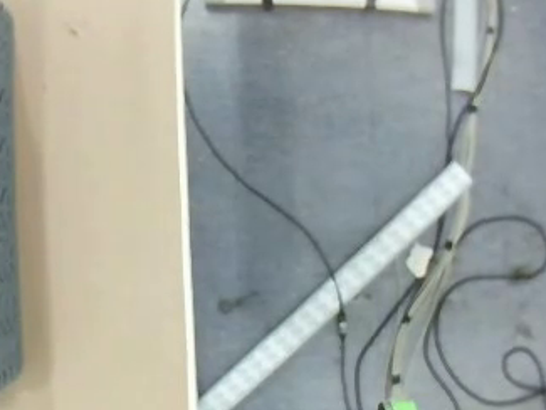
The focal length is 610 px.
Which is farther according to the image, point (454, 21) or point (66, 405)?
point (454, 21)

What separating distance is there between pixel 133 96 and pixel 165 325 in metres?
0.164

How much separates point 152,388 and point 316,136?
37.32 inches

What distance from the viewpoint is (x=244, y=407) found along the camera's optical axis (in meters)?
1.266

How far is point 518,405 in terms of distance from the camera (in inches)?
49.12

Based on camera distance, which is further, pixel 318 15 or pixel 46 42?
pixel 318 15

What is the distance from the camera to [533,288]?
127.8 cm

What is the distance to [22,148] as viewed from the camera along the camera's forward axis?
1.379 ft

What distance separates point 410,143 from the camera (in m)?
1.299

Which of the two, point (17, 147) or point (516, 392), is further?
point (516, 392)

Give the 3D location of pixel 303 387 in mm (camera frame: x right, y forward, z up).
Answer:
(69, 1274, -391)

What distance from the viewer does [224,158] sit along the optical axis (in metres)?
1.283

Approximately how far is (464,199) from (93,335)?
105.8 cm

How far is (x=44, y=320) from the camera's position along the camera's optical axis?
406mm

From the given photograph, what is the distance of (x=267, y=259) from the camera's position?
1264mm

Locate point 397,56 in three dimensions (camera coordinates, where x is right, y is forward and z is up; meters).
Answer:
(0.278, 1.322, 0.335)

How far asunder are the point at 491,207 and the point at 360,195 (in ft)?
0.982

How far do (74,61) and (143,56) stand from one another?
2.06 inches

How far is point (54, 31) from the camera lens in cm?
43.2

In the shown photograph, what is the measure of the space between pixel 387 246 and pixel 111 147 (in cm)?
94.0

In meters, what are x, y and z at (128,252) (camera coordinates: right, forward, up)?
(-0.100, 0.413, -0.032)
